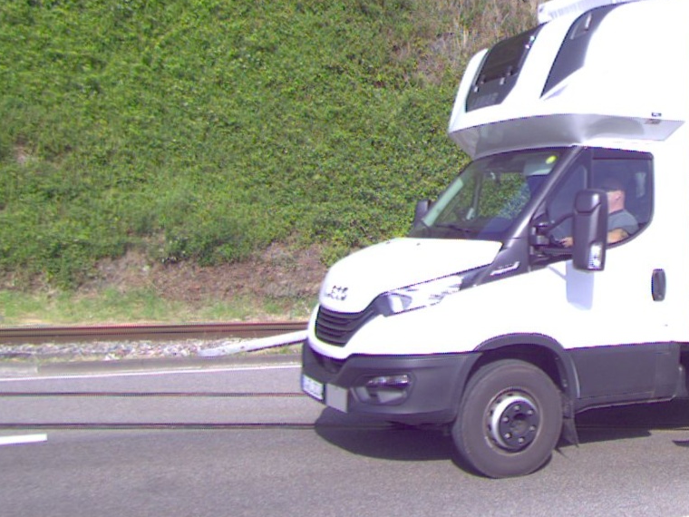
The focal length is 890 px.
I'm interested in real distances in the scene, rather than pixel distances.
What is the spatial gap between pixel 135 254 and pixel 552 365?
1334 cm

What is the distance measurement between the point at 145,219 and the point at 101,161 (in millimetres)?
2359

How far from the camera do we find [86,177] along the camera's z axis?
19947 millimetres

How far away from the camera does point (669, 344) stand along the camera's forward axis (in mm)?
5985

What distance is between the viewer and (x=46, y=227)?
18.3 meters

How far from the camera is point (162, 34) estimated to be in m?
23.4

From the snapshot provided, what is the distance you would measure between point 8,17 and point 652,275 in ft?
67.9

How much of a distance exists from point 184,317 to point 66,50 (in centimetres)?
926

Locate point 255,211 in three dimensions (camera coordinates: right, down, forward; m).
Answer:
(-1.71, -0.94, 19.23)

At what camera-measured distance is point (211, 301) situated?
17614 mm

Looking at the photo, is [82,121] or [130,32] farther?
[130,32]

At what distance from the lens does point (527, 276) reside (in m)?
5.84

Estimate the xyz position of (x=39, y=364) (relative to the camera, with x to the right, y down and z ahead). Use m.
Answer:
(-3.42, 1.17, 11.43)

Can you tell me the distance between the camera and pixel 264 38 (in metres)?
23.5

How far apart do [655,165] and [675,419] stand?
245 centimetres

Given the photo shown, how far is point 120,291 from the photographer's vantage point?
57.2 feet

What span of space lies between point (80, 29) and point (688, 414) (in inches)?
770

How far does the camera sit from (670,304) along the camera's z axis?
236 inches

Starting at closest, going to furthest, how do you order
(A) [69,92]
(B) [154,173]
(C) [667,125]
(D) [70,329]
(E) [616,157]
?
1. (C) [667,125]
2. (E) [616,157]
3. (D) [70,329]
4. (B) [154,173]
5. (A) [69,92]

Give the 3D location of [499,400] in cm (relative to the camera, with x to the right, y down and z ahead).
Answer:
(105, 92, 597)

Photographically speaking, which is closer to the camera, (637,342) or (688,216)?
(688,216)

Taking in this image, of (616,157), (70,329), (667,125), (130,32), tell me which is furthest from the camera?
(130,32)

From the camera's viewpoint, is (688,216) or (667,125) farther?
(667,125)
